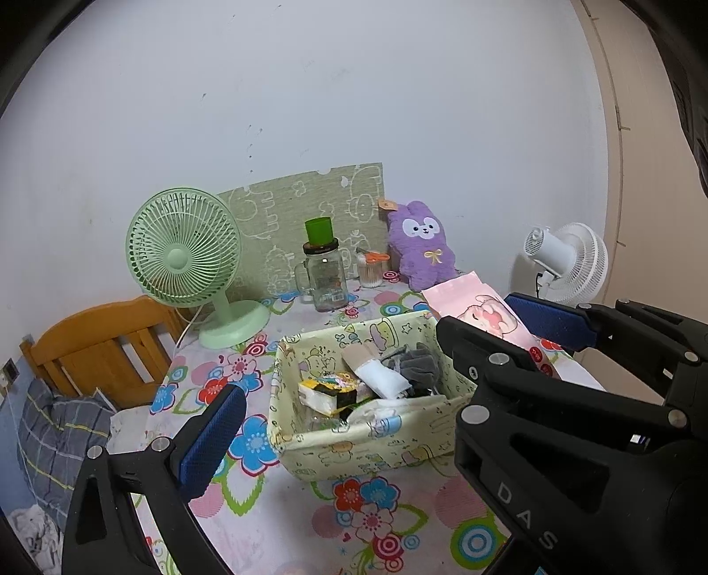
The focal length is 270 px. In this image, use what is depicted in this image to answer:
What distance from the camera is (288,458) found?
21.3 cm

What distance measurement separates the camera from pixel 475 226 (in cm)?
72.4

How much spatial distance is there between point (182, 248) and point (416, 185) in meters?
0.55

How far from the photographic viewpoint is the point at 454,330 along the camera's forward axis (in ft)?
0.36

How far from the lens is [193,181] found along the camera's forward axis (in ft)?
1.63

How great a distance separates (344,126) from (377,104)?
10.3cm

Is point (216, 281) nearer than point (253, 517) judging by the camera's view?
No

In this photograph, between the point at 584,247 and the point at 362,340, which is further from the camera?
the point at 584,247

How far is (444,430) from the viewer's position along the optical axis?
23.1 cm

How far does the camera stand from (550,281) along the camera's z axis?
26.74 inches

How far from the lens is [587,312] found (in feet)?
0.29

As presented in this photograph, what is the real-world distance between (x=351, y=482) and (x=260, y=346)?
1.062 ft

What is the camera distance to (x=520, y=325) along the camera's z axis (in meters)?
0.12

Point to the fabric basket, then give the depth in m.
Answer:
[354,450], 0.222 m

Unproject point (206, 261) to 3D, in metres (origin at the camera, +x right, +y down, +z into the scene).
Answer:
(-0.243, -0.078, 0.389)

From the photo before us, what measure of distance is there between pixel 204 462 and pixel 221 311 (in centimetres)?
52.3

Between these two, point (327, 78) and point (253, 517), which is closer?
point (253, 517)

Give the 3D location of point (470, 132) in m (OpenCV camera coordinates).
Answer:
(0.312, -0.486, 0.585)
